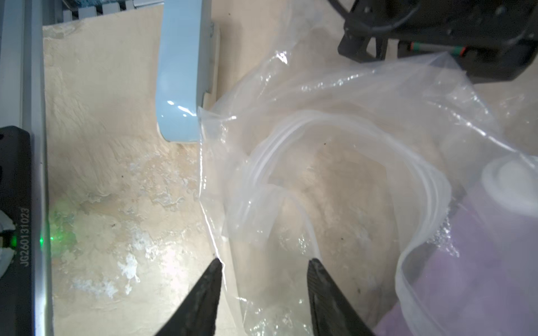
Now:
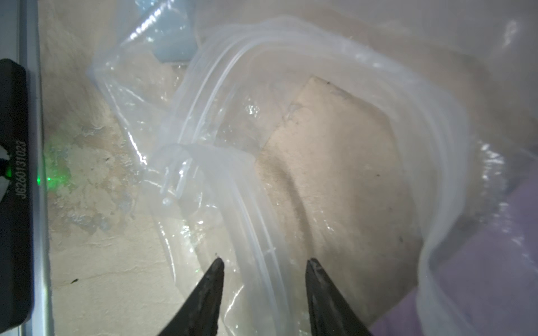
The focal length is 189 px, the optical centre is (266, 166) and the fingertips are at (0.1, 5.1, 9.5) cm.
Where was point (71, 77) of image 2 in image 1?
[77, 145]
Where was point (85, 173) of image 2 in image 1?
[91, 238]
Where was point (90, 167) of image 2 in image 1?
[96, 233]
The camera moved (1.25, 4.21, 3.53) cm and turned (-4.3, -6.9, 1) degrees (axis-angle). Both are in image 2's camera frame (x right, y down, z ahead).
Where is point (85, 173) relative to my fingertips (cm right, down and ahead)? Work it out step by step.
In image 1: (91, 238)
Lens distortion: small
With the camera's turn undone = (91, 238) rotated by (4.3, 6.9, -1) degrees = (134, 219)
Shift in x = 134 - 85 = 49 px
Pixels from centre = 134 - 266 = -132 px
Depth = (focal length × move right - pixels from centre × move ahead) / shift = (189 × 1.25 - (-132) × 3.53) / 49 = (236.25 - (-465.96)) / 49 = 702.21 / 49 = 14.3 cm
Right of the camera = (x - centre x) × depth / focal length = (85 - 266) × 14.3 / 189 = -13.7 cm
Down from the camera = (y - centre y) × depth / focal length = (173 - 166) × 14.3 / 189 = 0.5 cm
Offset = (right, down, depth) - fingertips = (-13.7, 0.5, 14.3) - (0.1, 5.1, 9.5) = (-13.8, -4.6, 4.8) cm
Would the fingertips close on that exact spot? no
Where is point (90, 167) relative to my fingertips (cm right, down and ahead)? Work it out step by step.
In image 1: (96, 233)
Lens distortion: small, but non-square pixels can throw off triangulation
Estimated depth ≈ 14.5 cm
Right of the camera = (x - centre x) × depth / focal length = (90 - 266) × 14.5 / 189 = -13.5 cm
Down from the camera = (y - centre y) × depth / focal length = (167 - 166) × 14.5 / 189 = 0.1 cm
Offset = (right, down, depth) - fingertips = (-13.5, 0.1, 14.5) - (0.1, 5.1, 9.5) = (-13.6, -5.0, 5.0) cm
Would the fingertips close on that exact spot? no
